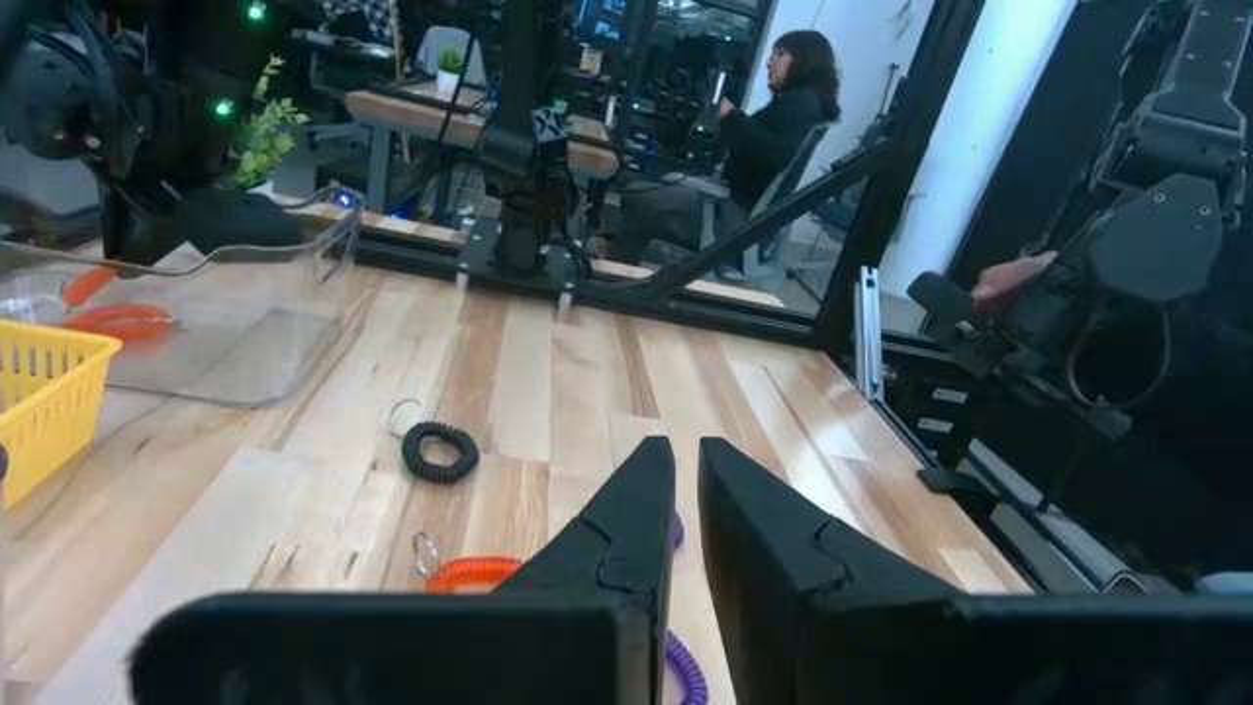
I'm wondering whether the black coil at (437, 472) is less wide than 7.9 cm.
yes
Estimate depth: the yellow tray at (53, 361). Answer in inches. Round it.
12
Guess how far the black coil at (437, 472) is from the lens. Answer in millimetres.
364
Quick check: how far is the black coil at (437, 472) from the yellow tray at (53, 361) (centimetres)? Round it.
19
